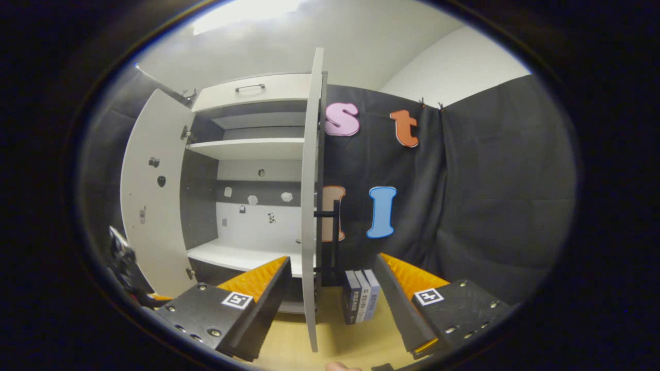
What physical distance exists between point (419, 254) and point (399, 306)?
97.7 centimetres

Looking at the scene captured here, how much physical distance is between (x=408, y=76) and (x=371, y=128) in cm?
122.8

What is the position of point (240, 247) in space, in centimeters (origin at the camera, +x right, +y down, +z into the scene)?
(-40.7, 30.0, 62.2)

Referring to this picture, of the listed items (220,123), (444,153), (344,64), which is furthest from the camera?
(344,64)

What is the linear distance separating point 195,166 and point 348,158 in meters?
0.69

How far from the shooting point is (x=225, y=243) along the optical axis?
61.7 cm

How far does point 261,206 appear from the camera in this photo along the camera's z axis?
0.70m

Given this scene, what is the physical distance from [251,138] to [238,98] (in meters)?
0.28

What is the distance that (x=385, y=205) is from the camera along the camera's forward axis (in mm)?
793

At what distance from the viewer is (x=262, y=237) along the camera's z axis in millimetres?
700

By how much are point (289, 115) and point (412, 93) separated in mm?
1323

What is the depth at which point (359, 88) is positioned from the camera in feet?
2.62

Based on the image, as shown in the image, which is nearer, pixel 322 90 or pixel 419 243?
pixel 322 90

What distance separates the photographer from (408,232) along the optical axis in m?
0.80

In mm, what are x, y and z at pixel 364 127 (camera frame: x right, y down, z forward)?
(178, -365, 782)

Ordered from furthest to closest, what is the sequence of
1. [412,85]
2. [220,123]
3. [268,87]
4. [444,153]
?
[412,85] > [444,153] > [220,123] > [268,87]

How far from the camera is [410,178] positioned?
79.9 cm

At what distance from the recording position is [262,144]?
1.505 ft

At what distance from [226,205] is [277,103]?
22.76 inches

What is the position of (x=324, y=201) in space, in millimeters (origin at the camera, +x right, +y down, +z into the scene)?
(-28, 68, 773)

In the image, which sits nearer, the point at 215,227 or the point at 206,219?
the point at 206,219

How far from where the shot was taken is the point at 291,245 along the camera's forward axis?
2.345 ft

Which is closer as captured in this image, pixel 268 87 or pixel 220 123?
pixel 268 87
